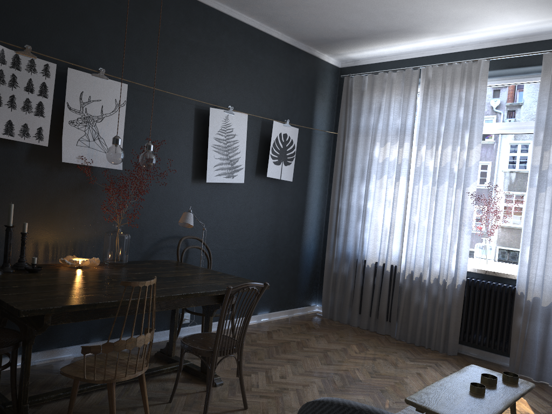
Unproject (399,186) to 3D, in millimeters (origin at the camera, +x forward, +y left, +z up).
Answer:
(4976, -1288, 296)

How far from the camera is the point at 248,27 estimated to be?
15.0ft

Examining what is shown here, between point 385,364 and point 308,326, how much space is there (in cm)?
116

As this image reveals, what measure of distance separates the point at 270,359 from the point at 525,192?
2830mm

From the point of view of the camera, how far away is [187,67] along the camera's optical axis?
410cm

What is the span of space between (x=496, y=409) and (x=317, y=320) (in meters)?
3.48

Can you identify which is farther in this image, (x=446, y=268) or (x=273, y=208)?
(x=273, y=208)

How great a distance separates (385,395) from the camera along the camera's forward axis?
3.37 m

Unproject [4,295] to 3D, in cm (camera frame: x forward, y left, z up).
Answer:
(229, 130, -39)

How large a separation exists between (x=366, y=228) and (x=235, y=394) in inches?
104

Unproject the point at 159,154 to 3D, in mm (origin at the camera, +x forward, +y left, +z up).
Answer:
(3971, 965, 500)

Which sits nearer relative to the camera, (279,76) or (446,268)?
(446,268)

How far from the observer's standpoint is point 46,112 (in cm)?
318

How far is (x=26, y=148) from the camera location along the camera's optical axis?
320cm

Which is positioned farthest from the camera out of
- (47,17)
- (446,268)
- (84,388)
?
(446,268)

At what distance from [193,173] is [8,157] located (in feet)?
4.96

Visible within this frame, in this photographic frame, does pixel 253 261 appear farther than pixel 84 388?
Yes

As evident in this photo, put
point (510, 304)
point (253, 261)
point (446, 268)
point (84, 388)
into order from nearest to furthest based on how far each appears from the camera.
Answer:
point (84, 388)
point (510, 304)
point (446, 268)
point (253, 261)

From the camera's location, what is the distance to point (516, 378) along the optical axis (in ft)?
7.42

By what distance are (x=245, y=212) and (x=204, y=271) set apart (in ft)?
4.32

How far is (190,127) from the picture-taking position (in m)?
4.17

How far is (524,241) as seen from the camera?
13.5ft

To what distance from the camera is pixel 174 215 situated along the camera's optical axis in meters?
4.13
